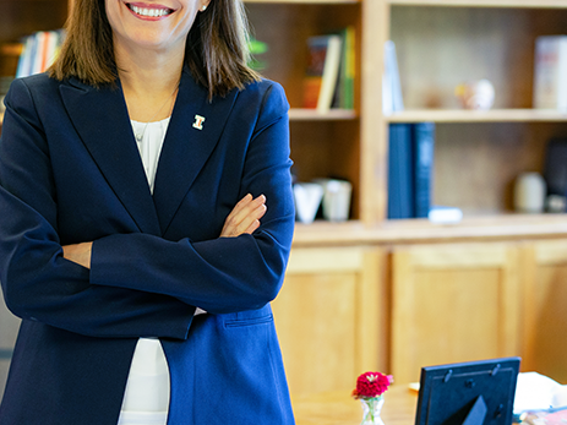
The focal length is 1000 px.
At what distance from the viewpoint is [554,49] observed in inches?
155

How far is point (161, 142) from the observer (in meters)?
1.54

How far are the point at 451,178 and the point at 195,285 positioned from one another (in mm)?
2749

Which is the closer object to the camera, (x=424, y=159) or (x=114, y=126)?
(x=114, y=126)

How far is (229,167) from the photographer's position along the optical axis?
5.06 ft

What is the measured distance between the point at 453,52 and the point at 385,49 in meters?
0.55

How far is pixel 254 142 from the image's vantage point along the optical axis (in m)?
1.57

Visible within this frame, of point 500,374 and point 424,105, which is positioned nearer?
point 500,374

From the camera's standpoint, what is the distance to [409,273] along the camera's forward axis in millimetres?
3552

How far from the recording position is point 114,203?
147 cm

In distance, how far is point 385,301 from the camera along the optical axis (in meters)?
3.57

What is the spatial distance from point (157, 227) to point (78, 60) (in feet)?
1.02

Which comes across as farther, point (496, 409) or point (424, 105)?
point (424, 105)

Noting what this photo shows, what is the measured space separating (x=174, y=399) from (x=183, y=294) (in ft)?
0.48

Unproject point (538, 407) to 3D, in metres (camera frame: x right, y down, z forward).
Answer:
(0.47, 0.36, 1.95)

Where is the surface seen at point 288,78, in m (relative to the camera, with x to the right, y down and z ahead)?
(0.02, -0.51, 3.83)

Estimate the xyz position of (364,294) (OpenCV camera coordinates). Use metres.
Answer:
(0.28, 0.28, 3.52)

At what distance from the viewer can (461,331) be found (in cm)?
366

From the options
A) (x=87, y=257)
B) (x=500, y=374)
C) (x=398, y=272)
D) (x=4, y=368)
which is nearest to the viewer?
(x=87, y=257)

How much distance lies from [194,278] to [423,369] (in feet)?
1.52

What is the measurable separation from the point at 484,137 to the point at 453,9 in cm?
53

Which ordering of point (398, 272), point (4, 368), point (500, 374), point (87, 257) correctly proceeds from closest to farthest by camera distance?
point (87, 257)
point (500, 374)
point (4, 368)
point (398, 272)

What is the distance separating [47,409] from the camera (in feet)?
4.48
